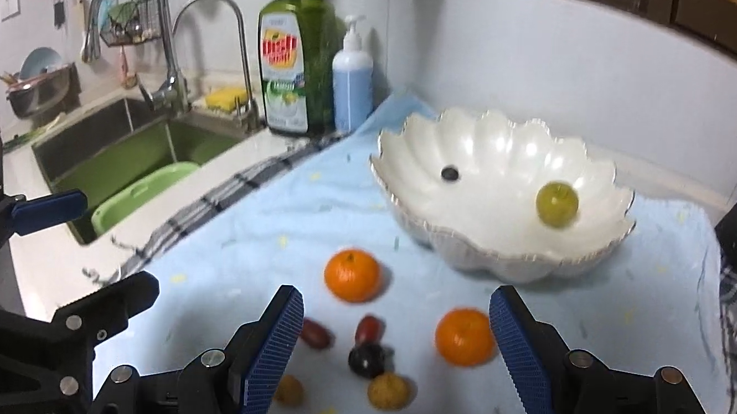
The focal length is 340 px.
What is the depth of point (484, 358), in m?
0.213
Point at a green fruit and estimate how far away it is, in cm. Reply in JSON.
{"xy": [556, 205], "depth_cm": 32.6}
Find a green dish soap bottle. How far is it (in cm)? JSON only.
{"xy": [295, 60], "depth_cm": 43.4}
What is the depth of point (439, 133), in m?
0.436
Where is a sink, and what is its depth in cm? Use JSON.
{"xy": [132, 148], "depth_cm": 59.9}
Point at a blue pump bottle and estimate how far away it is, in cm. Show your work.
Pixel: (352, 82)
Edges: (332, 74), (372, 74)
Apparent span = 372 − 332 = 40 px
Real span ≈ 5.7 cm
Depth = focal length × real span ÷ apparent span = 340 × 5.7 ÷ 40 = 48.5 cm
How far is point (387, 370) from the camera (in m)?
0.220
